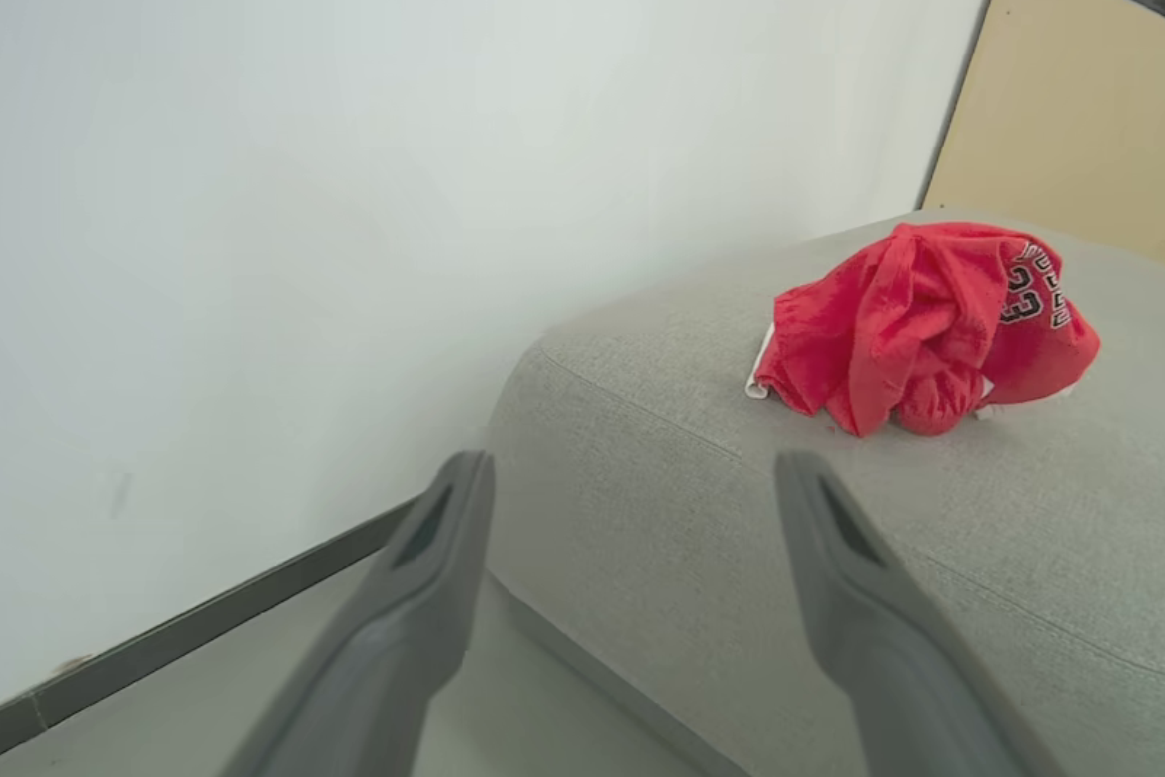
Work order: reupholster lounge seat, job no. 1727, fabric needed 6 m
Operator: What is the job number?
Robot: Job no. 1727
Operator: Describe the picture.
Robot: A crumpled red garment with the number 23 lies on a grey upholstered seat beside a white wall, with two grey gripper fingers in the foreground.
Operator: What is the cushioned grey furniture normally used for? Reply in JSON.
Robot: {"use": "sitting"}
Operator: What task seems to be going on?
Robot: Picking up a piece of clothing
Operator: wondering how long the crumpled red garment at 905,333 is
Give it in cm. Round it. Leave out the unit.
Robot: 20
